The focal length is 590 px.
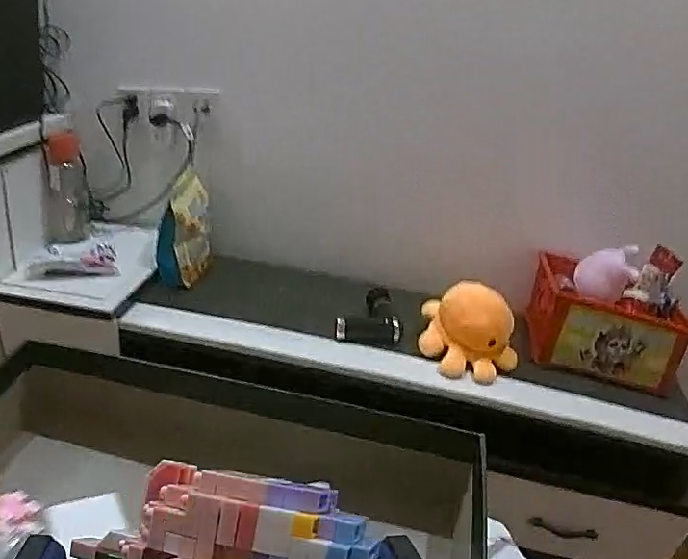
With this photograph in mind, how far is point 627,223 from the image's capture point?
47.74 inches

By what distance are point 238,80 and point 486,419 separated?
84.3 centimetres

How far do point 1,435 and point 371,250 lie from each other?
3.527ft

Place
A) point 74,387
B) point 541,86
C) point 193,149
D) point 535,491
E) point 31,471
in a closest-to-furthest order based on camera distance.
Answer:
point 31,471 → point 74,387 → point 535,491 → point 541,86 → point 193,149

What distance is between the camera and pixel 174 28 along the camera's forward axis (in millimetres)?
1187

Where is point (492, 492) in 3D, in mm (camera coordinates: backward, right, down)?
(-1036, 289, 378)

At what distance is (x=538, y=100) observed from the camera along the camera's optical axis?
1.151 meters

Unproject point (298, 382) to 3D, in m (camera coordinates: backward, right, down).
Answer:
(-1.036, -0.079, 0.181)

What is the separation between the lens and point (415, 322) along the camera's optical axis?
1.181 metres

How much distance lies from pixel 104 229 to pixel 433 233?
0.758m

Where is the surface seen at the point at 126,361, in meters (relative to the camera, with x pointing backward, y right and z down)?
(-0.322, -0.124, 0.045)

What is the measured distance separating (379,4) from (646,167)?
638mm

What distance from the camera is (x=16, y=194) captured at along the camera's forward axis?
3.661 ft

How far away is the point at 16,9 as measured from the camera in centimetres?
104.8

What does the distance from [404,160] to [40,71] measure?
32.51 inches

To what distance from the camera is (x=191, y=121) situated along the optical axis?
1.263 m

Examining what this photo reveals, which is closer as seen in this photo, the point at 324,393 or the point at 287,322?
the point at 324,393

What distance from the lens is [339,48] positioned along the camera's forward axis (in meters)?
1.171

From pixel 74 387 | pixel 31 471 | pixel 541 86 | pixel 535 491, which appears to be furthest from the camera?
pixel 541 86

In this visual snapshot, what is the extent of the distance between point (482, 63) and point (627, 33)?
0.331 metres

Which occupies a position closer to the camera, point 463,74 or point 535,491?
point 535,491

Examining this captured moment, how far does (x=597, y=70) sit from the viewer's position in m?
1.104

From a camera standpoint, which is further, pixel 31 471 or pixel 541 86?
pixel 541 86
